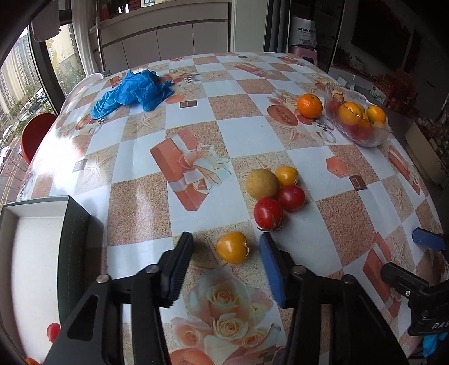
**How broad is the yellow fruit? [centimeters]**
2.1

**Depth to the yellow fruit, please. [centimeters]**
10.5

